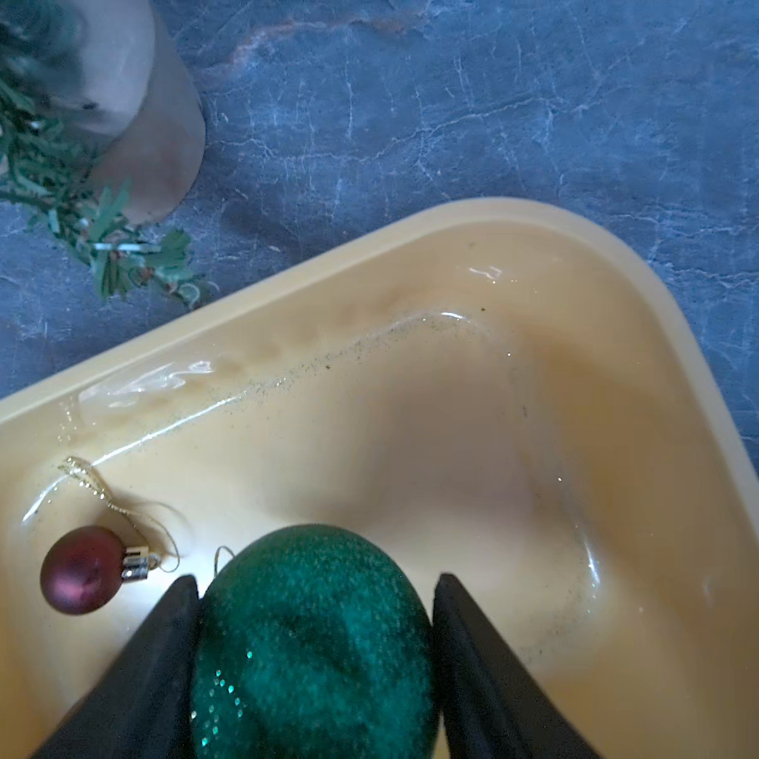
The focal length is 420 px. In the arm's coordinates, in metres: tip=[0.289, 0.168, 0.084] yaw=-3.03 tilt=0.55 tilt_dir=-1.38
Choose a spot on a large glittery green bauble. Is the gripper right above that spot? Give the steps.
Large glittery green bauble: pixel (311, 681)
Where the gripper would land: (323, 611)
Offset right in the picture ≈ -0.001 m
Offset up in the picture ≈ 0.000 m
Picture right, in the arm's axes = (cos(yaw), sin(yaw)) = (cos(-3.03), sin(-3.03)) = (-0.994, -0.111)
Picture up, in the arm's axes = (-sin(yaw), cos(yaw)) = (0.111, -0.994)
Move = offset right × picture right + offset up × picture up = -0.001 × (-0.994, -0.111) + 0.000 × (0.111, -0.994) = (0.001, 0.000) m
New position = tip + move = (0.289, 0.168) + (0.001, 0.000) = (0.290, 0.168) m
Length of the move = √(0.001² + 0.000²) = 0.001 m
Lined up (within 0.02 m)? 0.001 < 0.02, so yes
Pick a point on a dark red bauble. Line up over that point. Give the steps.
Dark red bauble: pixel (83, 562)
Where the gripper would land: (323, 611)
Offset right in the picture ≈ -0.088 m
Offset up in the picture ≈ -0.009 m, after correcting for the viewing angle (in raw pixels, the point is above the landing spot)
Picture right, in the arm's axes = (cos(yaw), sin(yaw)) = (cos(-3.03), sin(-3.03)) = (-0.994, -0.111)
Picture up, in the arm's axes = (-sin(yaw), cos(yaw)) = (0.111, -0.994)
Move = offset right × picture right + offset up × picture up = -0.088 × (-0.994, -0.111) + (-0.009) × (0.111, -0.994) = (0.086, 0.019) m
New position = tip + move = (0.289, 0.168) + (0.086, 0.019) = (0.375, 0.187) m
Length of the move = √(0.086² + 0.019²) = 0.088 m
Lined up to begin with (within 0.02 m)? 0.088 ≥ 0.02, so no
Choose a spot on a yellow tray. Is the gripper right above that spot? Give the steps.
Yellow tray: pixel (454, 391)
Where the gripper would land: (323, 611)
Offset right in the picture ≈ 0.047 m
Offset up in the picture ≈ 0.048 m
Picture right, in the arm's axes = (cos(yaw), sin(yaw)) = (cos(-3.03), sin(-3.03)) = (-0.994, -0.111)
Picture up, in the arm's axes = (-sin(yaw), cos(yaw)) = (0.111, -0.994)
Move = offset right × picture right + offset up × picture up = 0.047 × (-0.994, -0.111) + 0.048 × (0.111, -0.994) = (-0.041, -0.053) m
New position = tip + move = (0.289, 0.168) + (-0.041, -0.053) = (0.248, 0.115) m
Length of the move = √((-0.041)² + (-0.053)²) = 0.067 m
Lined up (within 0.02 m)? 0.067 ≥ 0.02, so no
